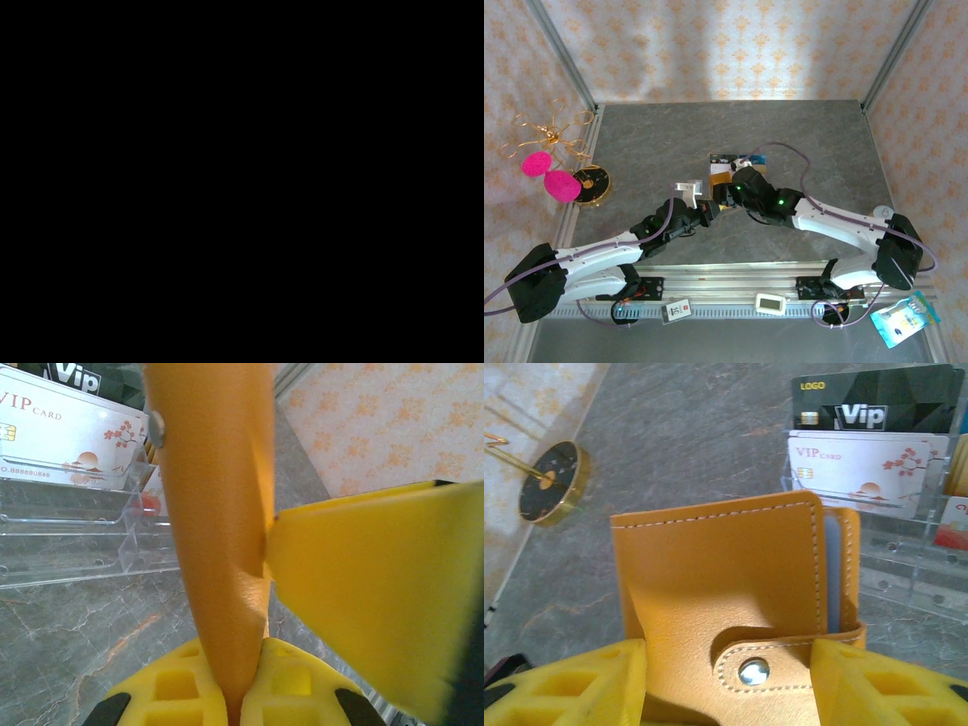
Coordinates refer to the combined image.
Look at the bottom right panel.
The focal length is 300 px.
Prompt: Operator question: how far should I jog the arm left/right and up/down to center on the orange card holder located at <718, 575>?
[A] 0.003 m to the left and 0.026 m up [B] 0.003 m to the left and 0.026 m down
Response: A

Prompt: Figure out whether the pale blue-grey strip located at <832, 567> lies left or right of the hand.
[A] right [B] left
Response: A

Prompt: How far forward must the end effector still travel before its fingertips come level with the pale blue-grey strip located at <832, 567>?
Response: 0.008 m.

Prompt: Distance from the jaw tips to the orange card holder located at <718, 575> along the approach axis?
Response: 0.005 m.

Prompt: How far up or down in the gripper frame must the TCP shift to be aligned with the pale blue-grey strip located at <832, 567>?
[A] 0.027 m down [B] 0.027 m up
Response: B

